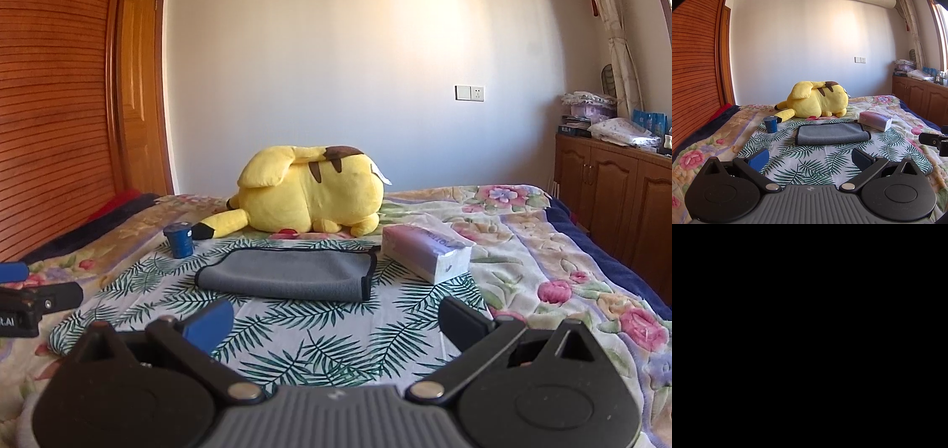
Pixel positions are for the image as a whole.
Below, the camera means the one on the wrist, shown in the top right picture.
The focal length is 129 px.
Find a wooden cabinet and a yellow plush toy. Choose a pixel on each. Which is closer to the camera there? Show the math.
Wooden cabinet: at (920, 96), depth ≈ 109.5 cm
Yellow plush toy: at (819, 101), depth ≈ 75.5 cm
Compare the depths: 75.5 < 109.5
Answer: yellow plush toy
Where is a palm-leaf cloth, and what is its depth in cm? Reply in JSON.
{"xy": [810, 165], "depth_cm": 35.8}
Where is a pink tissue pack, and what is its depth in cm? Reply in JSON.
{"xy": [876, 120], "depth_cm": 53.6}
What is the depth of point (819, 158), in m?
0.39
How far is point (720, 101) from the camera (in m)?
0.76
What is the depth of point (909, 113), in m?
0.74
